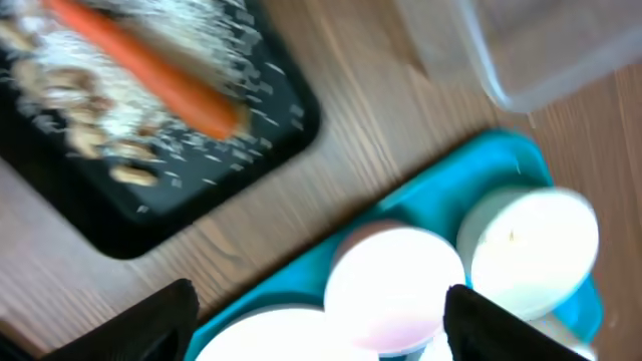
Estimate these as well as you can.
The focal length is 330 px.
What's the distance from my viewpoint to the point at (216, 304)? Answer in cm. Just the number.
30.1
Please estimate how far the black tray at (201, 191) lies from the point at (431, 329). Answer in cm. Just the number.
23.3
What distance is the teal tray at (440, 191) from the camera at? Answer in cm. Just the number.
29.8
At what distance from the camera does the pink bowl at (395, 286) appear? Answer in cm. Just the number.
27.6
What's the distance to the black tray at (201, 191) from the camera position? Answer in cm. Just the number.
26.2
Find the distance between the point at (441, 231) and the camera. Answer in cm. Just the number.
31.2
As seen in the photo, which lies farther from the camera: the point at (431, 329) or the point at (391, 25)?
point at (431, 329)
